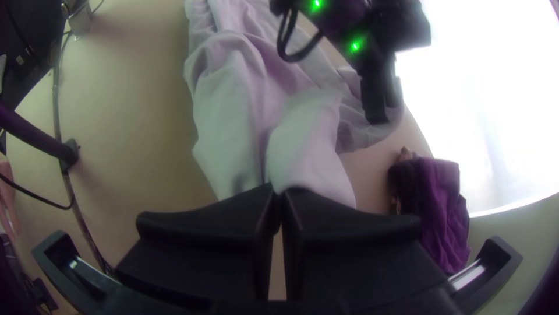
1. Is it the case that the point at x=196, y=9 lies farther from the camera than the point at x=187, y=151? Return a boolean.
True
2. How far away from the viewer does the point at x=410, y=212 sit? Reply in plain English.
Around 30.5 cm.
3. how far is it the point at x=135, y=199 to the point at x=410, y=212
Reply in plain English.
roughly 47.5 cm
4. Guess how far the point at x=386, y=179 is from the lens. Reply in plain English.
It's about 37.5 cm away.
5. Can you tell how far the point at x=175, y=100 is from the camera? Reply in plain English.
Approximately 29.3 cm.
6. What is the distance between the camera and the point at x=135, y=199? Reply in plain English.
It's about 22.5 cm away.
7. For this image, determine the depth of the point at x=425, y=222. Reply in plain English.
It's roughly 27.6 cm from the lens.
